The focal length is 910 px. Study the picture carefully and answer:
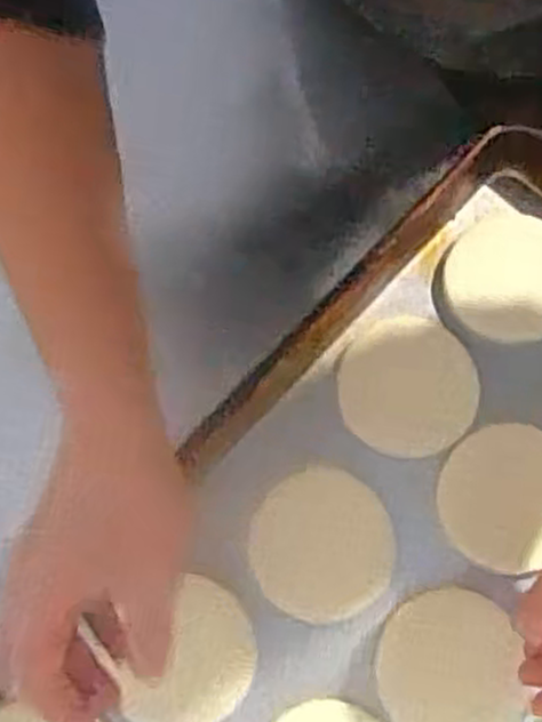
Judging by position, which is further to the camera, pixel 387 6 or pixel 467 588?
pixel 387 6

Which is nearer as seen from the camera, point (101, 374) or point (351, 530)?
point (101, 374)

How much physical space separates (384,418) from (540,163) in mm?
214

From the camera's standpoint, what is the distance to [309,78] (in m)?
0.699

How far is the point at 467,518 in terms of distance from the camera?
0.610 m

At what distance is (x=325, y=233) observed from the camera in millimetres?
712

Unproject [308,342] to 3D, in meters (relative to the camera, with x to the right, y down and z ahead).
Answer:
(0.025, -0.013, 0.607)

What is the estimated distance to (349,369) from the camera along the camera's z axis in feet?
2.081

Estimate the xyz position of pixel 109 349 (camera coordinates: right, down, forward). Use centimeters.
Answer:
(-7.7, -0.6, 43.9)

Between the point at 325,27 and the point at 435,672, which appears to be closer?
the point at 435,672

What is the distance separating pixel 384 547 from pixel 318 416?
9.9 cm

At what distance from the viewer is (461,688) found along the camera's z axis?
577 millimetres

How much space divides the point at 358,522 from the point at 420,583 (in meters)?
0.056

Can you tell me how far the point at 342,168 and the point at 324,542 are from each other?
287 mm

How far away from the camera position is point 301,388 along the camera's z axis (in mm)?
632

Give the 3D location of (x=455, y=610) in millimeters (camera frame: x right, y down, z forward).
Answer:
(121, 162, 594)

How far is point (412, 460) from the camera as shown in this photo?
0.624 meters

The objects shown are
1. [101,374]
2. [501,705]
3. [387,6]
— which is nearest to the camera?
[101,374]

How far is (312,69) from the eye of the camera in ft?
2.292

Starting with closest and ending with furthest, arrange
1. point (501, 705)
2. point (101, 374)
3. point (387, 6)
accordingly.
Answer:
point (101, 374), point (501, 705), point (387, 6)

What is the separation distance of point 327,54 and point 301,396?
272 mm

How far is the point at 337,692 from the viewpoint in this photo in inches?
23.35

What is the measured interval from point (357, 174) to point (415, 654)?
0.354 meters
